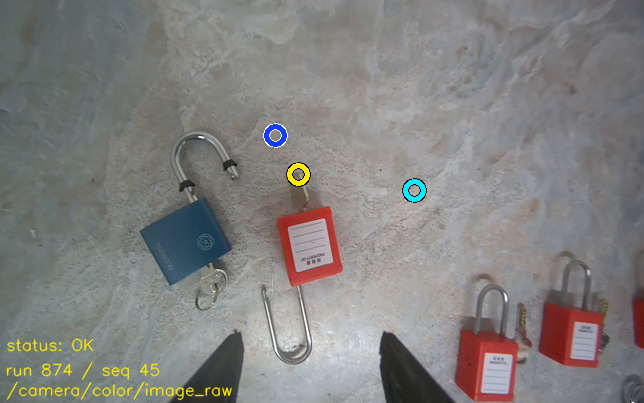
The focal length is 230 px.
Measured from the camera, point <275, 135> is 177 mm away.
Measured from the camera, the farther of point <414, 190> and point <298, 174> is point <414, 190>.
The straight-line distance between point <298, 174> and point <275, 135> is 38 mm.
